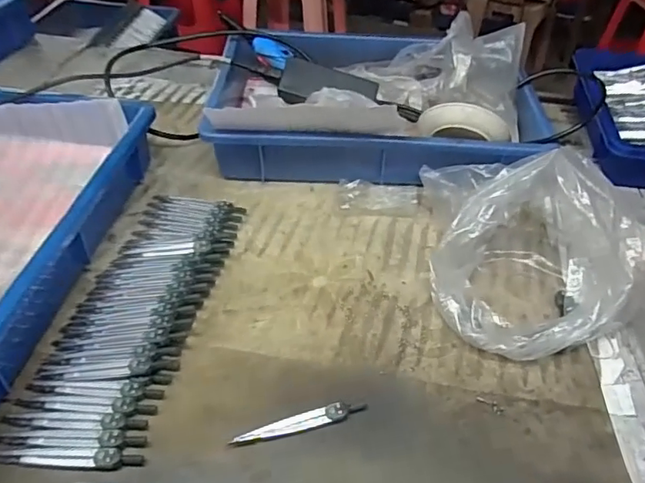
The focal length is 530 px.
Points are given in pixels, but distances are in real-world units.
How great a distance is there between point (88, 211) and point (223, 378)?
0.218 m

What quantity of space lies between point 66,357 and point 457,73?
534 millimetres

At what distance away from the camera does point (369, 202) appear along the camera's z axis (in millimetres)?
636

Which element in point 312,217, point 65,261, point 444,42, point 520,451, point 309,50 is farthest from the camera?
point 309,50

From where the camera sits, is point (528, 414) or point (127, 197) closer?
point (528, 414)

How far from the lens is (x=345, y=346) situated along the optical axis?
19.83 inches

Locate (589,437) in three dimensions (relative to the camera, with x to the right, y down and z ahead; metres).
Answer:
(0.226, 0.166, 0.427)

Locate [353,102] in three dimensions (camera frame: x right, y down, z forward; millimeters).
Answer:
(39, -169, 646)

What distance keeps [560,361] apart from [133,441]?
378 millimetres

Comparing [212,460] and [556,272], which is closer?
[212,460]

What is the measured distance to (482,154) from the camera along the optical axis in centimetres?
61.1

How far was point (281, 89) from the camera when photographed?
0.706 meters

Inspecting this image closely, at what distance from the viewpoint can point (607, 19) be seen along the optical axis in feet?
6.372

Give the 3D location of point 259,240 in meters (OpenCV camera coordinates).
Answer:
(-0.069, -0.001, 0.606)

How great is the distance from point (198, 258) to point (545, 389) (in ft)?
1.187

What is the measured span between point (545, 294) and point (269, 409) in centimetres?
30.8

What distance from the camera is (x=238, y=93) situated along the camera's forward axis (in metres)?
0.781

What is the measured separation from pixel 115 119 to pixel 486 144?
43.6 cm

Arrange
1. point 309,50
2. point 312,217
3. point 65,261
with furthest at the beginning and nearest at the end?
point 309,50 > point 312,217 > point 65,261

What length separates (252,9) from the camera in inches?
71.42

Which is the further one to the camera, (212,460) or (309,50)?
(309,50)

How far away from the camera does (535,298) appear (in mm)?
542

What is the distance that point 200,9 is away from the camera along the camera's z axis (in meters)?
1.940
